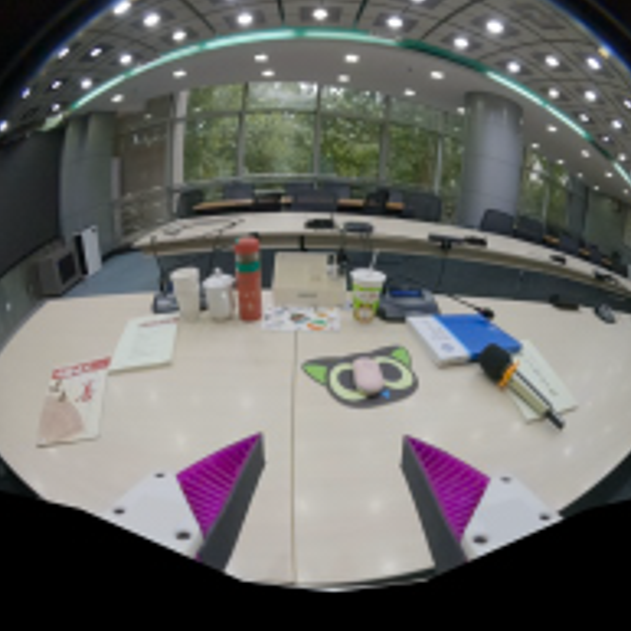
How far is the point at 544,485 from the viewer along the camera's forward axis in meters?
0.298

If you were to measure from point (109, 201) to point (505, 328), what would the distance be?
19.942 ft

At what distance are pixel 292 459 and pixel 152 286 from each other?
317.6 centimetres

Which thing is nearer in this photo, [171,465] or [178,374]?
[171,465]

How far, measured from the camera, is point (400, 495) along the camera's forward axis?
13.35 inches

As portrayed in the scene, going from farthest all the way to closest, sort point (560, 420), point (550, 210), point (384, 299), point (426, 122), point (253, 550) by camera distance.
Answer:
point (550, 210) > point (426, 122) > point (384, 299) > point (560, 420) > point (253, 550)

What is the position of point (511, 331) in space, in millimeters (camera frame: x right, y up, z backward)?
(633, -44, -769)

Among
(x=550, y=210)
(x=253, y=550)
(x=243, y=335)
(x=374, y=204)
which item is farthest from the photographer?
(x=550, y=210)

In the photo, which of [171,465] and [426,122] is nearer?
[171,465]

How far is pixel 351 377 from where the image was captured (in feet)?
1.889

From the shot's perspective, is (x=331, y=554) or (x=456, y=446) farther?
(x=456, y=446)

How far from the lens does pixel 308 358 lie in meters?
0.636

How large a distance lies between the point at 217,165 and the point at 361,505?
5649mm

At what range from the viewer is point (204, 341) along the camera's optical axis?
0.676 metres

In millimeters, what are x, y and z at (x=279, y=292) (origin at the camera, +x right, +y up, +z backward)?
(-107, 68, -842)

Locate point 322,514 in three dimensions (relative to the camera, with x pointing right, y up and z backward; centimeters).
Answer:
(0.5, -26.6, -31.6)

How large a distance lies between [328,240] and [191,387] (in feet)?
4.950

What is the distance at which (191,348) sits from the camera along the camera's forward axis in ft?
2.128

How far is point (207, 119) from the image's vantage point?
409.5 cm

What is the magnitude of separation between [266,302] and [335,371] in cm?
37.8

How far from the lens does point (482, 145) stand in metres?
3.128

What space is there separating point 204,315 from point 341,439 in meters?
0.556

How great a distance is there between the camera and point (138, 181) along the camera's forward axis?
4290 millimetres
